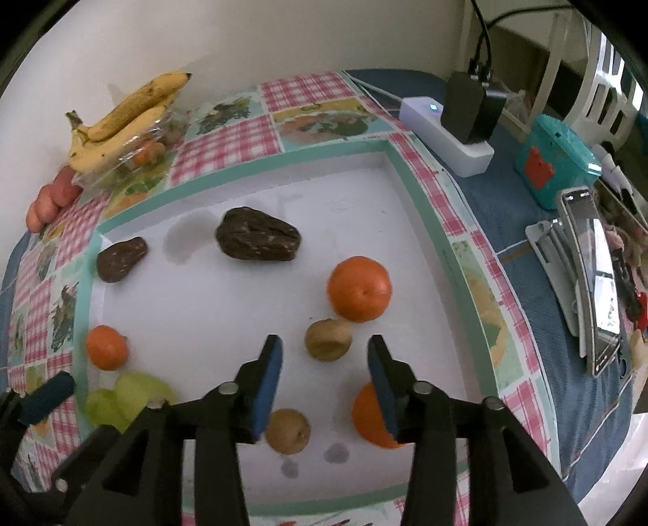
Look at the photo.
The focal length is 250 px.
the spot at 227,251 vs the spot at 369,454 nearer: the spot at 369,454
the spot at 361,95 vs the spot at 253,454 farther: the spot at 361,95
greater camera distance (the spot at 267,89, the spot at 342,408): the spot at 267,89
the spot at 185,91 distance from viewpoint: 28 cm
